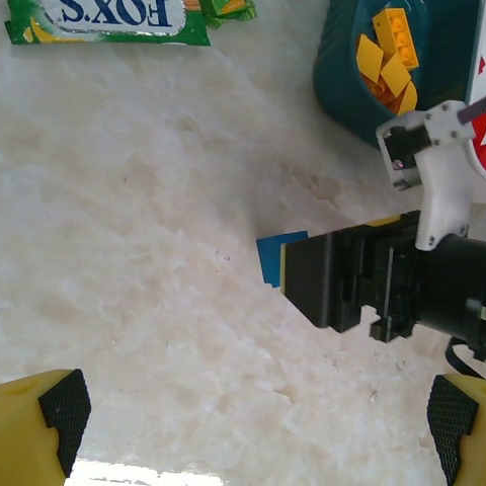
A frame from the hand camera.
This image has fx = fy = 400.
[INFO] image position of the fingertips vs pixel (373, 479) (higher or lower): Higher.
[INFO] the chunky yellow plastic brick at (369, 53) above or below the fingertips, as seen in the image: Above.
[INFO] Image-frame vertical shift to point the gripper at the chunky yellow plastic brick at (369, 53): Up.
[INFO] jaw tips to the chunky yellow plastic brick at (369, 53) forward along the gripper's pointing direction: 14.0 inches.
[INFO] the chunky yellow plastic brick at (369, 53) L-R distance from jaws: 4.2 inches to the right.
